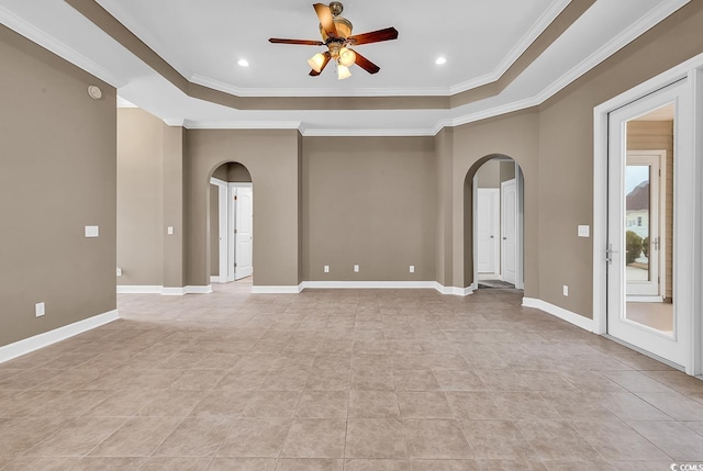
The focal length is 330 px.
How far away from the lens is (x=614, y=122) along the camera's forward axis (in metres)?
3.55

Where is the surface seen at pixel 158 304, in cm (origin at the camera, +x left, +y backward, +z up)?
(302, -524, -108)

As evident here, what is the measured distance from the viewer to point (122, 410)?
2168 millimetres

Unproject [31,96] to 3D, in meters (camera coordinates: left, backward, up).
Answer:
(3.12, -3.26, 1.36)

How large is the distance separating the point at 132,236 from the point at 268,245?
8.22 feet

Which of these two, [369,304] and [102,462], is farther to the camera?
[369,304]

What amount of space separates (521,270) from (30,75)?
7.66 meters

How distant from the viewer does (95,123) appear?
4008 mm

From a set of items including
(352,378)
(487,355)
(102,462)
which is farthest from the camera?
(487,355)

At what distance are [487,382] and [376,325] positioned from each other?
171cm

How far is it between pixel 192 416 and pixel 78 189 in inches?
124

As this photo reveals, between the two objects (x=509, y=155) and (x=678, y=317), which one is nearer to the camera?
(x=678, y=317)

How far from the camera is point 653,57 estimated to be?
118 inches

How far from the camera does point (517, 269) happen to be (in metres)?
6.68

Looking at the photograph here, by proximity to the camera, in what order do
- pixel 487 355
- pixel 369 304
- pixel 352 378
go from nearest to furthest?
pixel 352 378, pixel 487 355, pixel 369 304

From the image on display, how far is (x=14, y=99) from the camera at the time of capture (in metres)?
3.11

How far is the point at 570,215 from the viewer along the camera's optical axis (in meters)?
4.26

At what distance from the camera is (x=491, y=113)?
17.7 feet

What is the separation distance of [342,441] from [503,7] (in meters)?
3.99

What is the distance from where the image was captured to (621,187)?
3.51 metres

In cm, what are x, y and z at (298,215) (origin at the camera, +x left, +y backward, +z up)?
(97, -610, 36)

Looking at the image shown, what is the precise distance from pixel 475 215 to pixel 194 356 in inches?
200

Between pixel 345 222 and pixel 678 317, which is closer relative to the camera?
pixel 678 317
